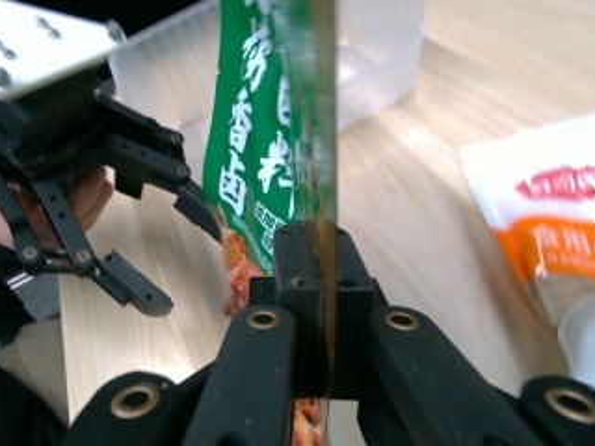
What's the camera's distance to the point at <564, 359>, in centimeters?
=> about 21 centimeters
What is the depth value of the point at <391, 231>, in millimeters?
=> about 275 millimeters
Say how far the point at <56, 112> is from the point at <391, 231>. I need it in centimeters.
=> about 21 centimeters
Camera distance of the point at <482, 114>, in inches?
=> about 13 inches
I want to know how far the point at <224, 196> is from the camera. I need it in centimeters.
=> about 19 centimeters
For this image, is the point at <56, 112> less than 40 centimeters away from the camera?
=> yes
